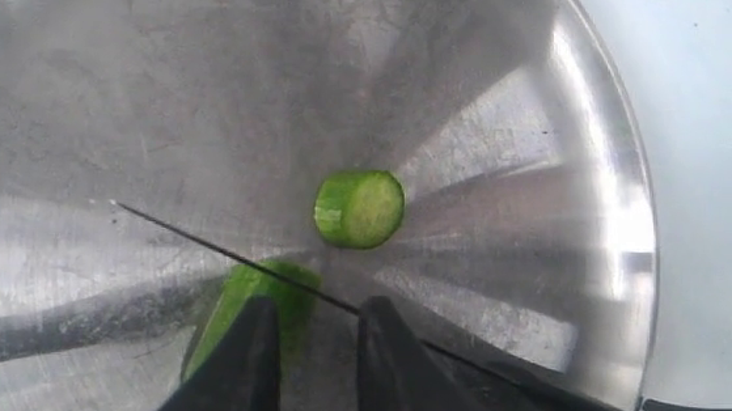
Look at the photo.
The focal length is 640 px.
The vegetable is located 62 mm from the end effector's fingertips.
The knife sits 58 mm from the gripper's fingertips.
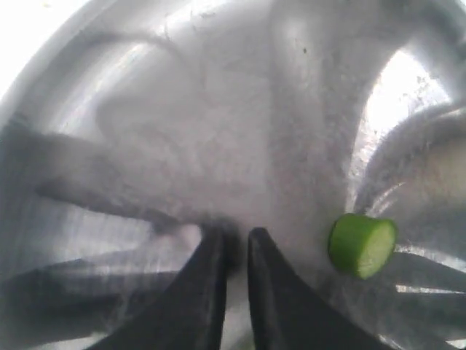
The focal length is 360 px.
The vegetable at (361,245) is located 46 mm from the end effector's fingertips.
